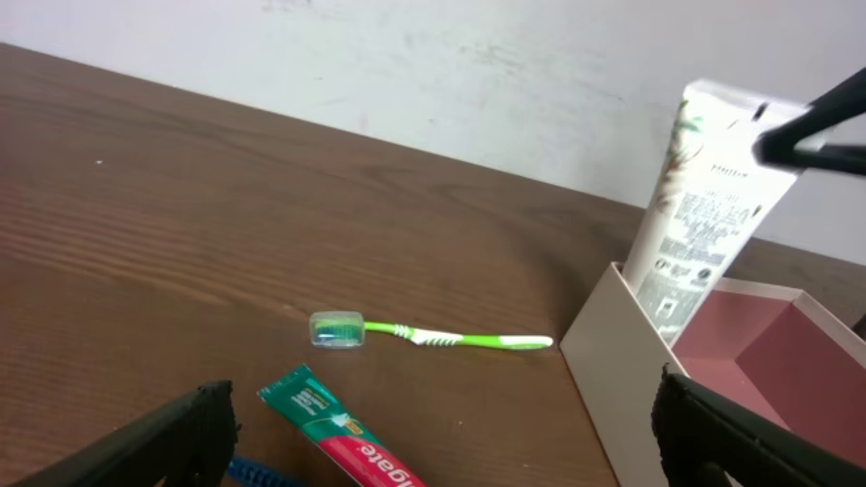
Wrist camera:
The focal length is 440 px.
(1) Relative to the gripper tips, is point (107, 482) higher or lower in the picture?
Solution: Lower.
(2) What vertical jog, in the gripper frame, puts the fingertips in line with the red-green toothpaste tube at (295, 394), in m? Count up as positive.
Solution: -0.12
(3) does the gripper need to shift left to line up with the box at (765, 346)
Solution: No.
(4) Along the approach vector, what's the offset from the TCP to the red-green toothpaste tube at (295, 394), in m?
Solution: 0.12
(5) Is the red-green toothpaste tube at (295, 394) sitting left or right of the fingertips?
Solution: left
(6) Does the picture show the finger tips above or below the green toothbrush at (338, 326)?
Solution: Below.
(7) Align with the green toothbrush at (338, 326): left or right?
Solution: left
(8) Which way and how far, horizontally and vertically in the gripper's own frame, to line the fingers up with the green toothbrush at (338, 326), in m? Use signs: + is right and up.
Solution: (-0.07, -0.11)
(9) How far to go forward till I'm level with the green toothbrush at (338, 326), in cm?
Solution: 18
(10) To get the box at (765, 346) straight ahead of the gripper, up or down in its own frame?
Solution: down
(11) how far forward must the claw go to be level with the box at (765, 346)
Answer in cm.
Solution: 23
